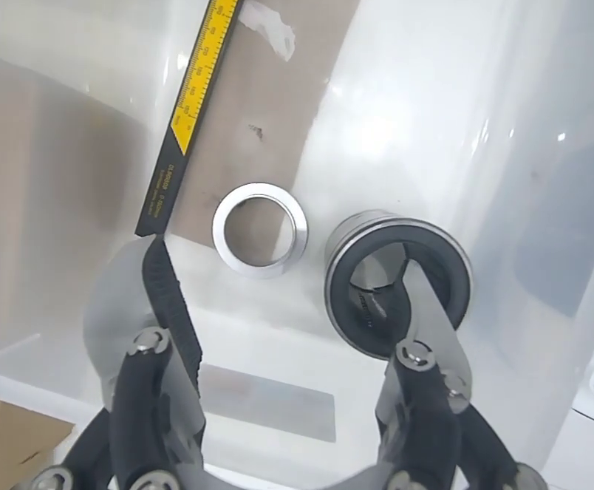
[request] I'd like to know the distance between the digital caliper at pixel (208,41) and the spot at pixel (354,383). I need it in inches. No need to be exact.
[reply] I get 8 in.
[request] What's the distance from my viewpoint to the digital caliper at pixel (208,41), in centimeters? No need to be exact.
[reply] It's roughly 18 cm from the lens.
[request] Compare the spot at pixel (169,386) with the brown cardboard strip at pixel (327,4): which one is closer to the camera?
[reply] Pretty sure it's the spot at pixel (169,386).
